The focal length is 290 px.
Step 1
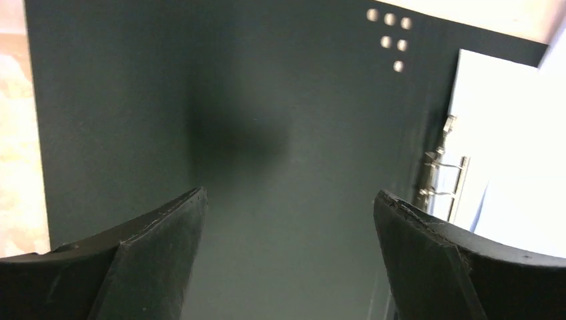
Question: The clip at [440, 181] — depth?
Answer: 0.257 m

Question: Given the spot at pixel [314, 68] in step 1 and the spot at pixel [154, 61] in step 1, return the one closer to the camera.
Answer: the spot at pixel [154, 61] in step 1

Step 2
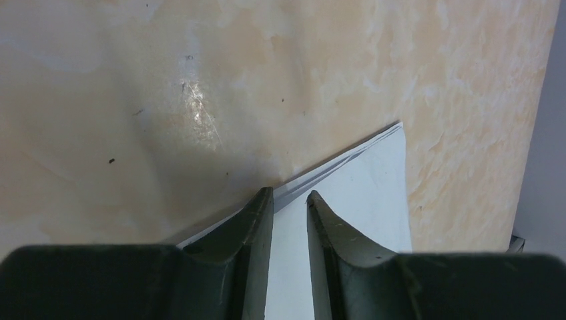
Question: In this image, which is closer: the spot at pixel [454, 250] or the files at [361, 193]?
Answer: the files at [361, 193]

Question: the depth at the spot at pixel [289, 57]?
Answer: 0.143 m

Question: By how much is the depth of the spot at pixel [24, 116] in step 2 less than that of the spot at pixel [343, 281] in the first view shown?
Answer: 0.156 m

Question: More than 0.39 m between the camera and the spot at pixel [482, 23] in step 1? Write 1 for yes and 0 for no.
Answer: 0

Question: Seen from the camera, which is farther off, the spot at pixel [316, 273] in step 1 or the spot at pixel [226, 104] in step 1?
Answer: the spot at pixel [316, 273] in step 1

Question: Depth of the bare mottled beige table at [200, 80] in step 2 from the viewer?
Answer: 0.119 m

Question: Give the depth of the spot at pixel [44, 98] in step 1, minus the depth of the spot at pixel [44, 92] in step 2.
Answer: 0.053 m

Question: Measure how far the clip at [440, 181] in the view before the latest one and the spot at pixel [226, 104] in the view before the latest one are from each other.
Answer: 0.199 m

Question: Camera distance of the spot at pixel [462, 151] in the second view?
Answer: 0.297 m

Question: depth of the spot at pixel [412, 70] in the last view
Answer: 0.210 m

